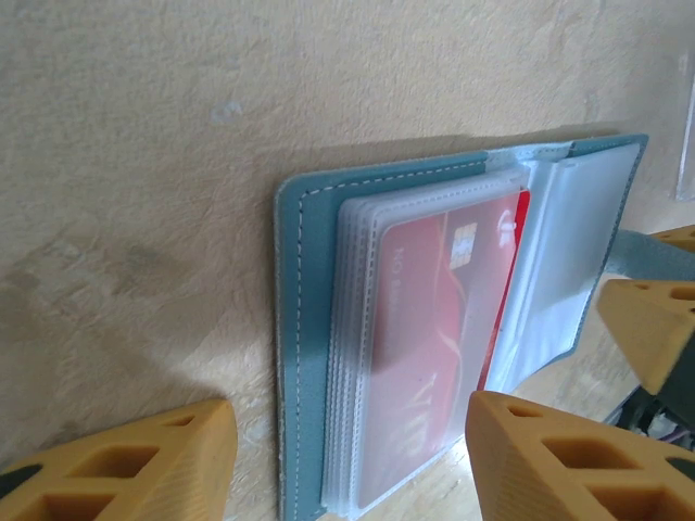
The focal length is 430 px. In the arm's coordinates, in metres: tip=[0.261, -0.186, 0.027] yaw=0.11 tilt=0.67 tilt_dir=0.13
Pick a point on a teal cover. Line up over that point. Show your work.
Teal cover: pixel (300, 326)
Spot straight below the gripper: (330, 396)
Error right in the picture ~ -0.004 m
Error up in the picture ~ 0.020 m
Picture right, in the arm's axes = (cos(yaw), sin(yaw)) = (cos(0.11), sin(0.11)) = (0.994, 0.110)
Picture up, in the arm's axes = (-sin(yaw), cos(yaw)) = (-0.110, 0.994)
Move = error right * picture right + error up * picture up = -0.004 * (0.994, 0.110) + 0.020 * (-0.110, 0.994) = (-0.006, 0.019) m
Target = tip + move = (0.261, -0.186) + (-0.006, 0.019) = (0.255, -0.167) m
Distance to move = sqrt((-0.006)**2 + 0.019**2) = 0.01992 m
Lined up to begin with (within 0.02 m)? 0.01992 < 0.02, so yes
